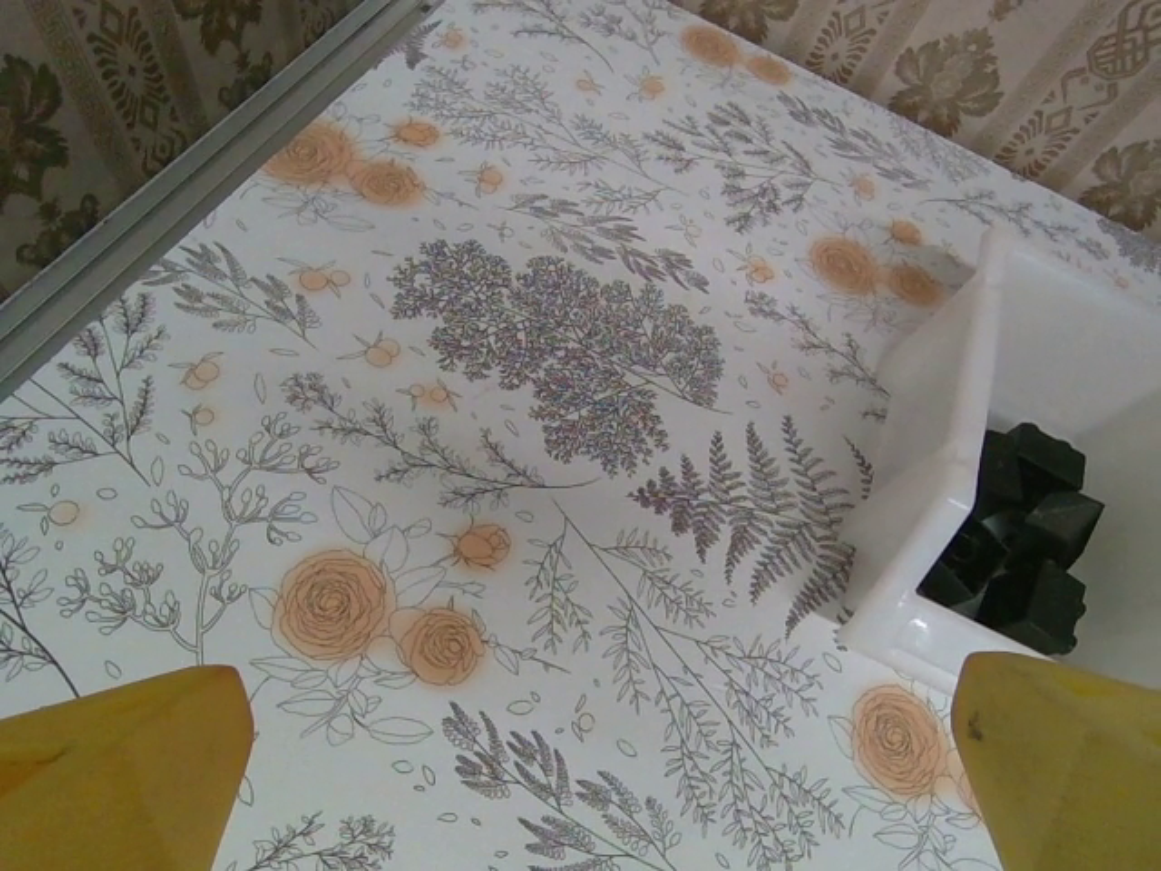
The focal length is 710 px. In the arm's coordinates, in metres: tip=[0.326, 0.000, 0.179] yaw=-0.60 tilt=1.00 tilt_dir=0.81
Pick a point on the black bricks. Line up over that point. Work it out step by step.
Black bricks: pixel (1025, 527)
Where the gripper would land: (479, 784)
Gap right in the image ≈ 0.217 m
Gap up in the image ≈ 0.096 m
Image right, in the arm's axes = (cos(yaw), sin(yaw)) = (cos(-0.60), sin(-0.60)) = (0.825, -0.565)
Image up, in the arm's axes = (-sin(yaw), cos(yaw)) = (0.565, 0.825)
Move = gap right × image right + gap up × image up = 0.217 × (0.825, -0.565) + 0.096 × (0.565, 0.825) = (0.233, -0.043) m
Target = tip + move = (0.326, 0.000) + (0.233, -0.043) = (0.559, -0.043) m
Length of the move = √(0.233² + (-0.043)²) = 0.237 m
Already lined up (within 0.02 m)? 0.237 ≥ 0.02, so no
